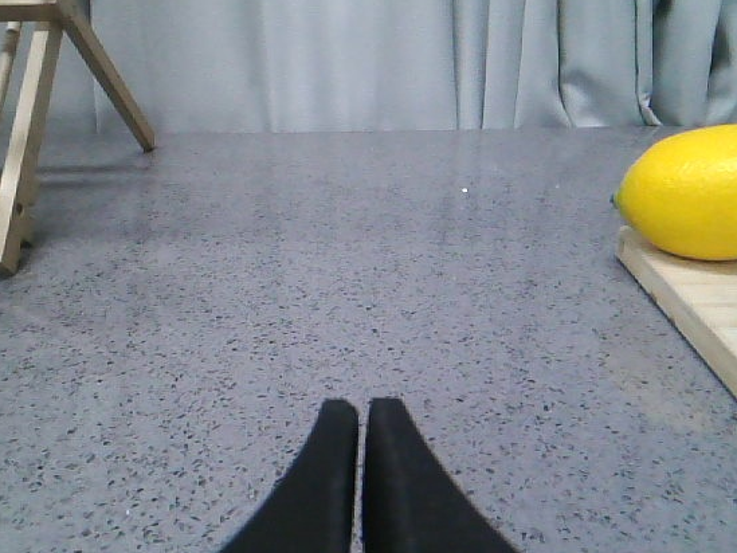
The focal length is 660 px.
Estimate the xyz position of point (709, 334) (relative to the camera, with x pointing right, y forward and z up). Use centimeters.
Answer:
(14.3, 28.2, -2.4)

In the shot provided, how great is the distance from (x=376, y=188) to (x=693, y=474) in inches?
13.09

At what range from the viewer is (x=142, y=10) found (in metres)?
0.631

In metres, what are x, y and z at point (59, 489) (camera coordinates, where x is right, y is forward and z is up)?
(-0.104, 0.226, -0.072)

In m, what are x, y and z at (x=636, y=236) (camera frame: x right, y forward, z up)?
(0.147, 0.366, 0.022)

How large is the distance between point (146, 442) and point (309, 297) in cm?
12.4

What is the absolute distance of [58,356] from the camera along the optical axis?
301 millimetres

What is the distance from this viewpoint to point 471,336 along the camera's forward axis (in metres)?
0.312

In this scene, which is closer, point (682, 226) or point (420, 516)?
point (420, 516)

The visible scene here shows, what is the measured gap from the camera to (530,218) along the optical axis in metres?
0.449

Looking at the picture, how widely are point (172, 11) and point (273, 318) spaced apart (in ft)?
1.426

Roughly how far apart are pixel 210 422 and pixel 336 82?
48.8 cm

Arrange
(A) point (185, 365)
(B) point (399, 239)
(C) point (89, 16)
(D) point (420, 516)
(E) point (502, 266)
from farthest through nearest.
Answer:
(C) point (89, 16), (B) point (399, 239), (E) point (502, 266), (A) point (185, 365), (D) point (420, 516)

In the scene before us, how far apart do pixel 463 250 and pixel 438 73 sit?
0.323 meters

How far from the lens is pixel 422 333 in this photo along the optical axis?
0.314m

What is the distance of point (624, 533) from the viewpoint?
8.14 inches

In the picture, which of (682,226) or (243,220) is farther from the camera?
(243,220)

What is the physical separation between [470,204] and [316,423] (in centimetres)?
39.0

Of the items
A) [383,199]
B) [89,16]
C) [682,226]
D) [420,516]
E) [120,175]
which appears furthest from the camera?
[89,16]

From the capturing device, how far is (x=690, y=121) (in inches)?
26.85

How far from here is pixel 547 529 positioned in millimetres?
208

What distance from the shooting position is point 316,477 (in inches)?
3.39

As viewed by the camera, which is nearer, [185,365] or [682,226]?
[185,365]
